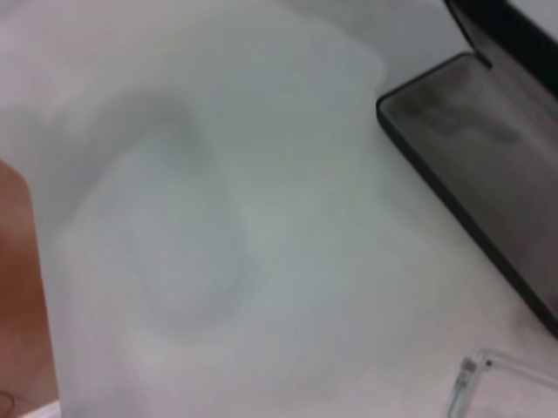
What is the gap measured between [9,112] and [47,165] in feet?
0.21

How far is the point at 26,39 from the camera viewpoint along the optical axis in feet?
1.38

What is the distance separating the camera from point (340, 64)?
35.2 centimetres

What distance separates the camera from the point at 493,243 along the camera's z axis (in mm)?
271

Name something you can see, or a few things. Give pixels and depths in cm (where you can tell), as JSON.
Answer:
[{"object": "case", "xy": [487, 148], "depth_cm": 29.4}, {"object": "glasses", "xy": [502, 384]}, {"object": "brown strip", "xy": [17, 287], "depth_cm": 31.6}]

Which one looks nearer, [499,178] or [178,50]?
[499,178]

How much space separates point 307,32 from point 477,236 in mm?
186

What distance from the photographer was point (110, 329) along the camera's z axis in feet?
0.97

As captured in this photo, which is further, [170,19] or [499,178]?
[170,19]

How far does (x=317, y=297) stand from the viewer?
0.930ft

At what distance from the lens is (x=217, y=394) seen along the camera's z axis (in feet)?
0.89

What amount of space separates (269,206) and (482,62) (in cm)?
15.5

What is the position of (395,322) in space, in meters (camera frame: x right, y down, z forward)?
(0.057, 0.057, 0.271)

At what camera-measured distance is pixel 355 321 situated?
0.28m

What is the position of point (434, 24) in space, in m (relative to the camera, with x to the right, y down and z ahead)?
(0.099, -0.123, 0.352)

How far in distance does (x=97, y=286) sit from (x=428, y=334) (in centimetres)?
18.6

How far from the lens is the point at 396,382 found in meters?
0.26
